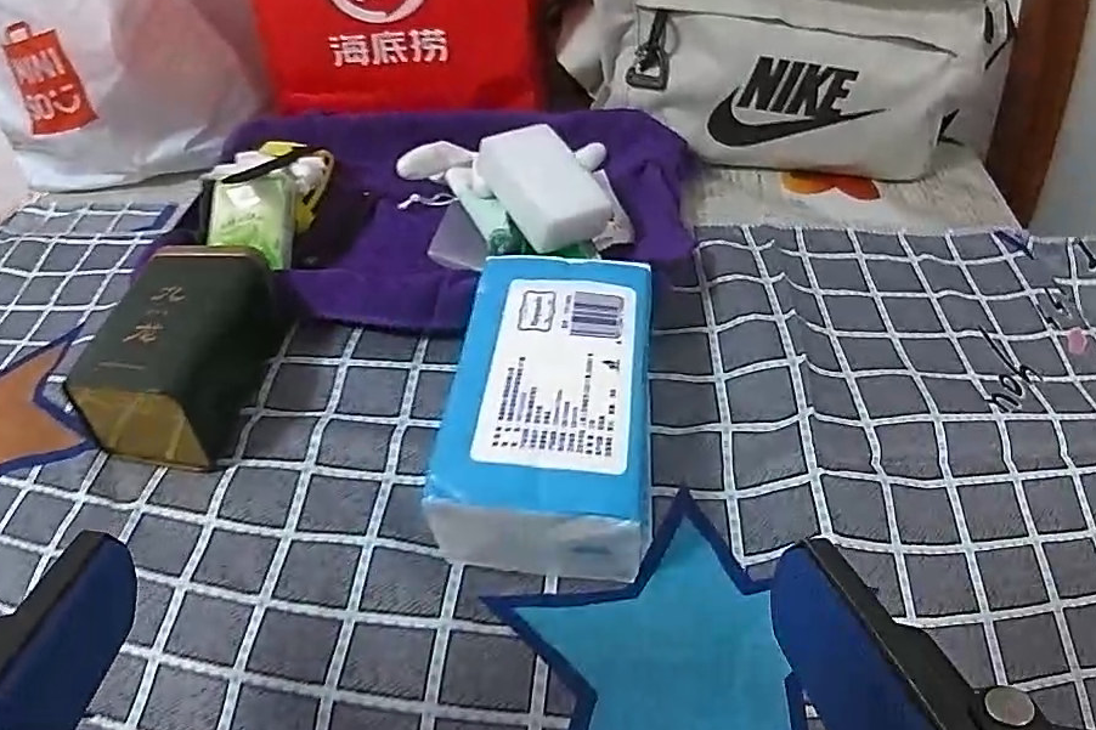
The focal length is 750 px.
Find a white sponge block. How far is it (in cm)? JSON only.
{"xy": [531, 169], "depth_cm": 45.0}
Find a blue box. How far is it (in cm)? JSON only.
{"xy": [537, 471], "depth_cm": 29.5}
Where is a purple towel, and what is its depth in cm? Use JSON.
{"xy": [382, 279], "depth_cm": 42.9}
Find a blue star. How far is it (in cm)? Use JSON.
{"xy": [672, 663], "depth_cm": 27.6}
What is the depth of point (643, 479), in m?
0.292
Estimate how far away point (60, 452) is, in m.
0.396
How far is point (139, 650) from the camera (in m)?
0.301
